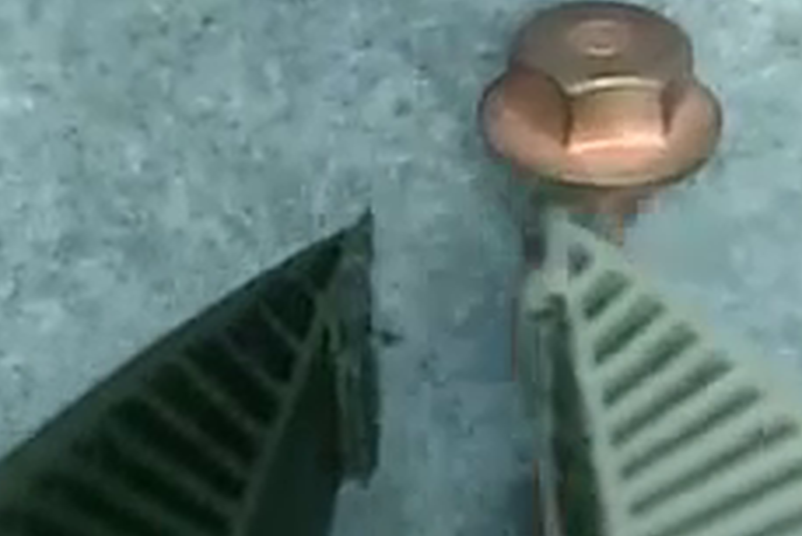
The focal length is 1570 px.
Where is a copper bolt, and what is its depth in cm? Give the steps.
Position in the image: (604, 113)
Edge pixels: (513, 49), (704, 159)
Apparent size = √((704 - 513)² + (159 - 49)²) = 220 px
Real size ≈ 1.8 cm
Depth = focal length × real size / apparent size = 1570 × 1.8 / 220 = 12.8 cm
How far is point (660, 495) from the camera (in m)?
0.10
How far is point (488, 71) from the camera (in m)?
0.14
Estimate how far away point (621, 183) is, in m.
0.13
